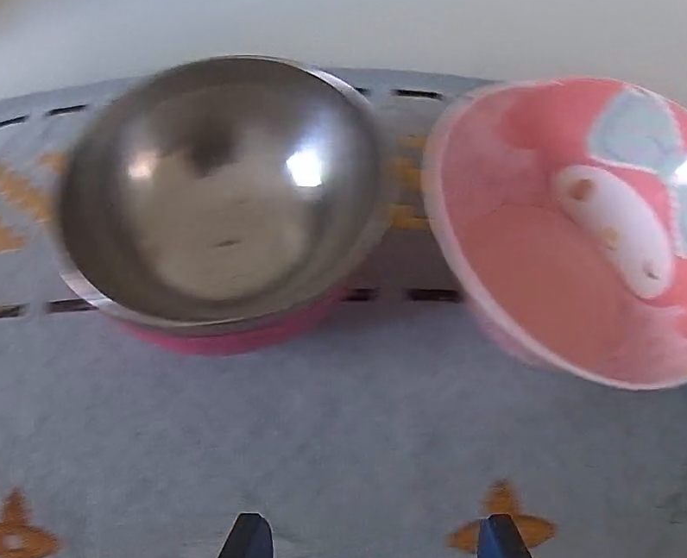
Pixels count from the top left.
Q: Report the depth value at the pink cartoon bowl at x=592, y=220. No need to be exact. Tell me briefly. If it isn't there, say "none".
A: Roughly 23 centimetres.
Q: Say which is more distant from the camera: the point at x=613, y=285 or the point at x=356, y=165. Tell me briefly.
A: The point at x=613, y=285 is the more distant one.
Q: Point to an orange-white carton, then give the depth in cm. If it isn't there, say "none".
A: none
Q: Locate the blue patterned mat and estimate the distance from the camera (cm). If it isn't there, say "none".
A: x=288, y=437, 19 centimetres
